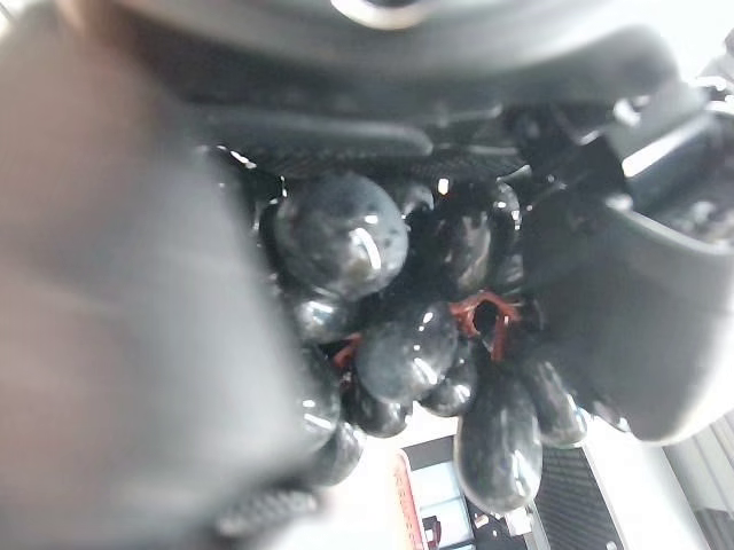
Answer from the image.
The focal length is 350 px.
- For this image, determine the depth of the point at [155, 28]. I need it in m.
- The point at [155, 28] is at a depth of 0.044 m.
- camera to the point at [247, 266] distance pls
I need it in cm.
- Measured from the camera, the point at [247, 266] is 6.4 cm away.
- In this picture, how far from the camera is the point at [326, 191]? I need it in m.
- Looking through the camera, the point at [326, 191] is about 0.067 m away.
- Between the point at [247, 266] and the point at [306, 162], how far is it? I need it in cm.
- The real-world distance between the point at [306, 162] and the point at [247, 266] is approximately 2.2 cm.
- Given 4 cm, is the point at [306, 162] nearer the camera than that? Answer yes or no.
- No
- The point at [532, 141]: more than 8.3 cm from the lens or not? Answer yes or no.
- No
